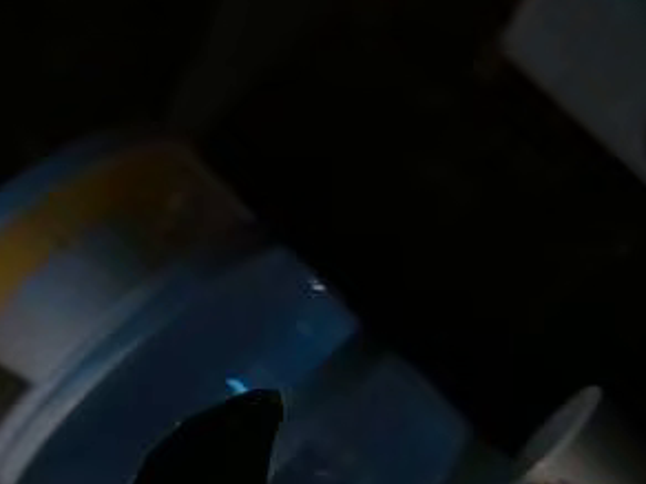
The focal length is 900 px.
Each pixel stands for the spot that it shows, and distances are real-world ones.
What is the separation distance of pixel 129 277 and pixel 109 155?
0.07m

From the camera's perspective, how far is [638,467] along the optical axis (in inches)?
18.98

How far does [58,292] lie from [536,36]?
338 millimetres

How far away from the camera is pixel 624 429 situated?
0.49 meters

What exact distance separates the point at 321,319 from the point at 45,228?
0.556 feet

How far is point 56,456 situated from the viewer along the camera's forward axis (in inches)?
21.37

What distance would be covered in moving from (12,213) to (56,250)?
0.03 m

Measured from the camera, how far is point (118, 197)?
1.828 ft

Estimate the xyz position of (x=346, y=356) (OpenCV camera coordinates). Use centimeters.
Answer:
(1.5, 6.9, 55.2)

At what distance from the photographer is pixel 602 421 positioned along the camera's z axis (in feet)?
1.61

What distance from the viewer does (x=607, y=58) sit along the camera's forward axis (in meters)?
0.29

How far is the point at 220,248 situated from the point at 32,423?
14.5 centimetres

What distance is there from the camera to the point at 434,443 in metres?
0.55

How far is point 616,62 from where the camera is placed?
0.950 ft

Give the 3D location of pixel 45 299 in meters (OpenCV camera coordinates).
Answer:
(-0.156, 0.033, 0.544)

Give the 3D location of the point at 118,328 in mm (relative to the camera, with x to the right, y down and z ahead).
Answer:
(-112, 48, 523)

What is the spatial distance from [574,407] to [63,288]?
1.006 ft

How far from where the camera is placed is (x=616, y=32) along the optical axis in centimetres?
28.3
